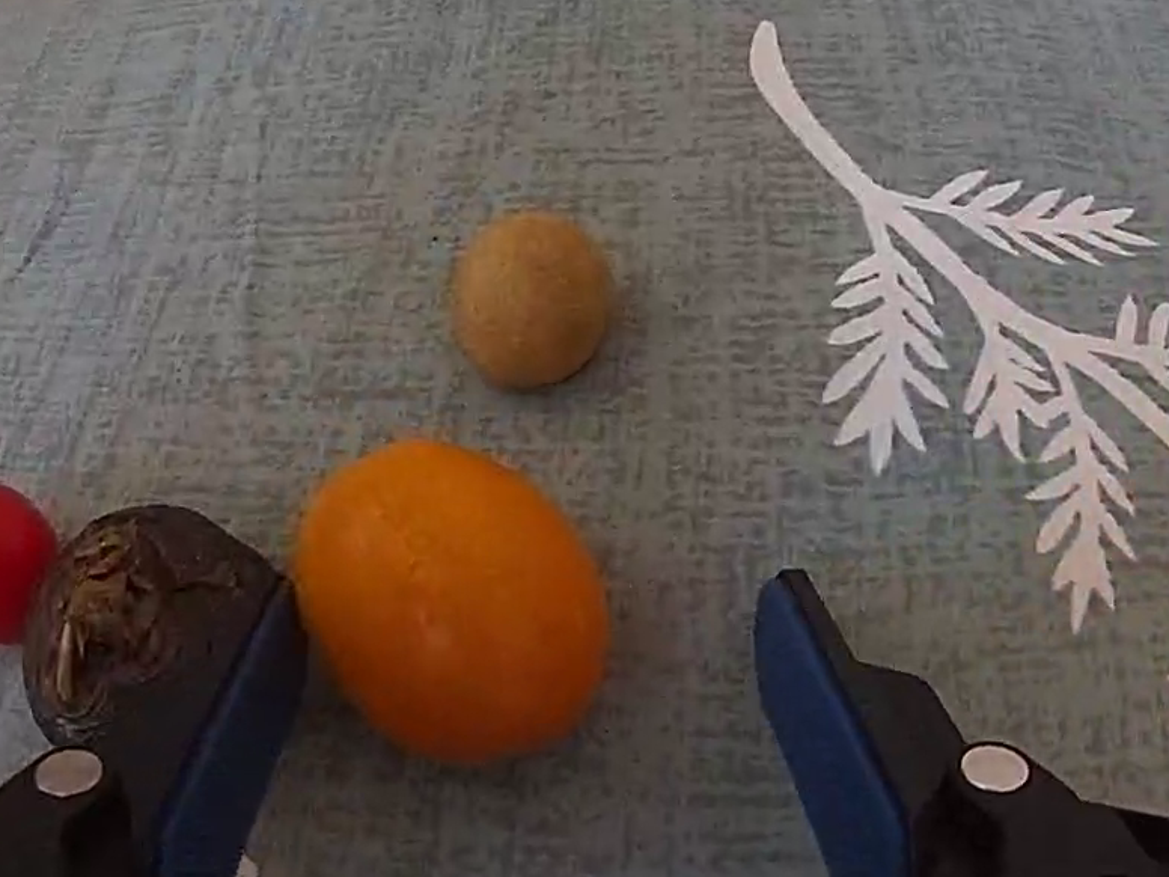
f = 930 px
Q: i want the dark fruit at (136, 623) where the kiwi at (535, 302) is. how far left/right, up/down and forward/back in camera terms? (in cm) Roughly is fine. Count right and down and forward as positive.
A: (5, -4, 3)
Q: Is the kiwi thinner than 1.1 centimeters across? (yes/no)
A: No
